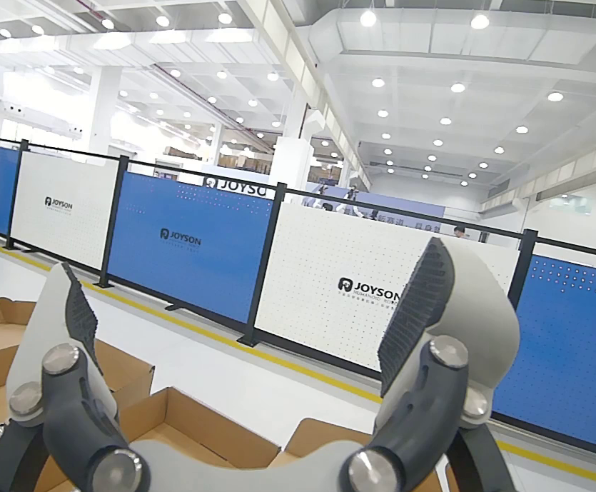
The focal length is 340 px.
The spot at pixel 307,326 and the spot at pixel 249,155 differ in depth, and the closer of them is the spot at pixel 307,326.
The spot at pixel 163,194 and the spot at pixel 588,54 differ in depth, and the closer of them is the spot at pixel 163,194.
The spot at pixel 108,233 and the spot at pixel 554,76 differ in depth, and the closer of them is the spot at pixel 108,233.
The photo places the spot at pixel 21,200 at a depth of 2.57 meters.
